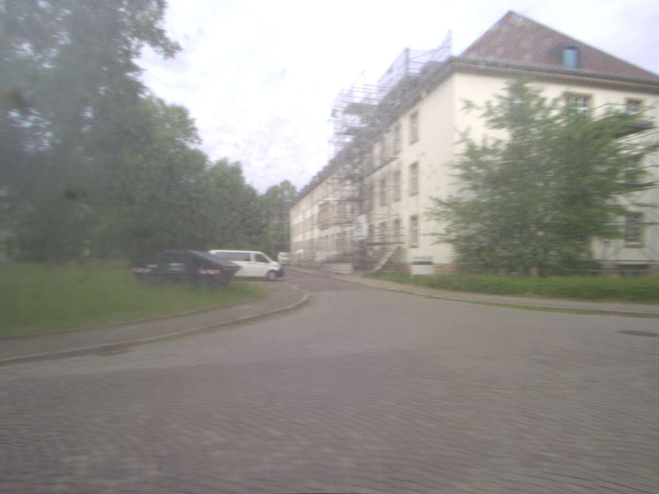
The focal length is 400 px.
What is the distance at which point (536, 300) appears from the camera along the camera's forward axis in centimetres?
1437

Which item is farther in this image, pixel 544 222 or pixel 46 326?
pixel 544 222

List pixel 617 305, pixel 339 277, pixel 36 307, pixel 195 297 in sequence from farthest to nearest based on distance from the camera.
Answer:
1. pixel 339 277
2. pixel 617 305
3. pixel 195 297
4. pixel 36 307

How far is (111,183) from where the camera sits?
85.7ft

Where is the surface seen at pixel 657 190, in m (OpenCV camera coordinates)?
(20.97, -3.47, 26.47)

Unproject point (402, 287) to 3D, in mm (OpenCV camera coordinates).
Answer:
(3609, 1951, 20052)

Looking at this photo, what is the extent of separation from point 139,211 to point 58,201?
16.8 m

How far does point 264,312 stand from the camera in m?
11.3

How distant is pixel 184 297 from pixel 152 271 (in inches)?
91.2

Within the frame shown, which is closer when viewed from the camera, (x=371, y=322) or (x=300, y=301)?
(x=371, y=322)

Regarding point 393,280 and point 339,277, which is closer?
point 393,280

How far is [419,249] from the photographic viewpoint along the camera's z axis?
2756 cm

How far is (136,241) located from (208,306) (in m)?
32.8

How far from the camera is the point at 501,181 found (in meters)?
19.0

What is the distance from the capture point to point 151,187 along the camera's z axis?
3884cm

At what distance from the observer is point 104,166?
1025 inches

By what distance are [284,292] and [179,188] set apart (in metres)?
26.6

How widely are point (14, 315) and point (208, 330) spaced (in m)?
4.03

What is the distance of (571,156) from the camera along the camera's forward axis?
57.3ft

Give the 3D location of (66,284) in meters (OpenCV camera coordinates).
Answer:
(-7.06, 0.97, 10.65)

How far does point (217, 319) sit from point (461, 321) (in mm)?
5985

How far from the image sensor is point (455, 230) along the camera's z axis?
1911 cm

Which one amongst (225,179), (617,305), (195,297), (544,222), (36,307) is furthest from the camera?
(225,179)
